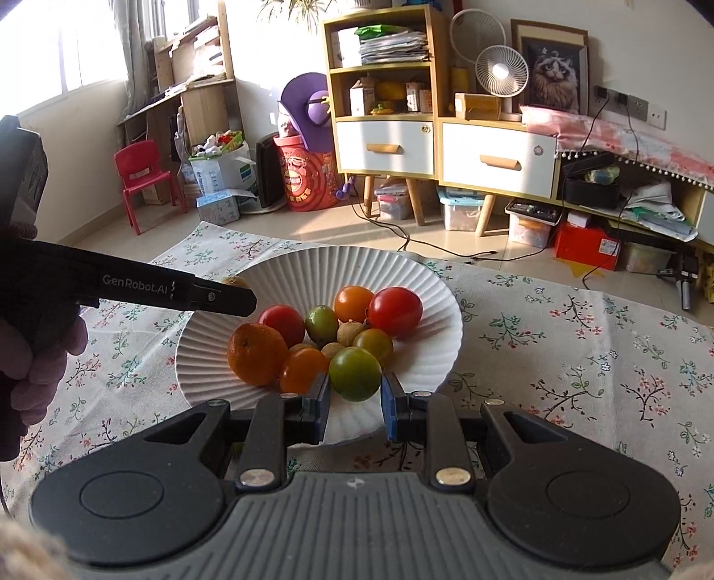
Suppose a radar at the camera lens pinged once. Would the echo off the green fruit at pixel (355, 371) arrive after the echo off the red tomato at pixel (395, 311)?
no
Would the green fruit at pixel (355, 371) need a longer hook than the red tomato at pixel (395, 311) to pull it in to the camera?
no
